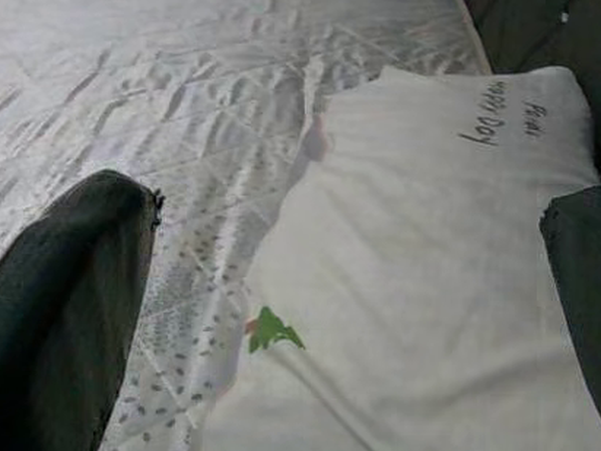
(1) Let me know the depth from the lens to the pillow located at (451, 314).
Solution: Maybe 38.1 cm.
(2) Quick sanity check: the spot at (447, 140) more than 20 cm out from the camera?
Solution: yep
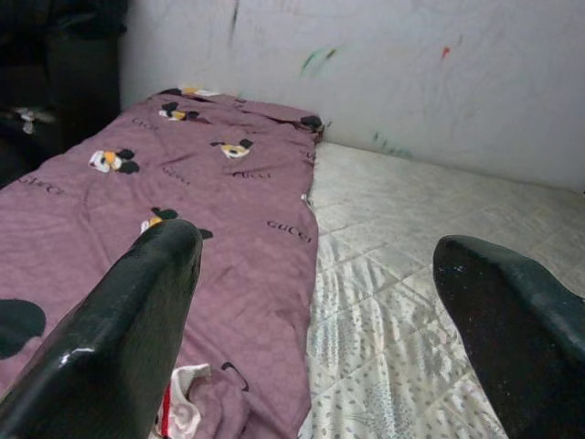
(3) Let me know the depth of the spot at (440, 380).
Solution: Maybe 54.0 cm.
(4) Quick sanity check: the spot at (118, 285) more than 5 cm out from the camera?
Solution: yep
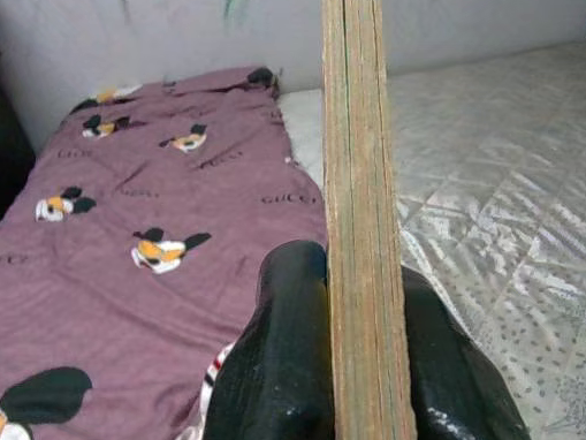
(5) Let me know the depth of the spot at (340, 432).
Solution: Maybe 6.0 cm.
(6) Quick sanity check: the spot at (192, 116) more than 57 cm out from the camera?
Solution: yep
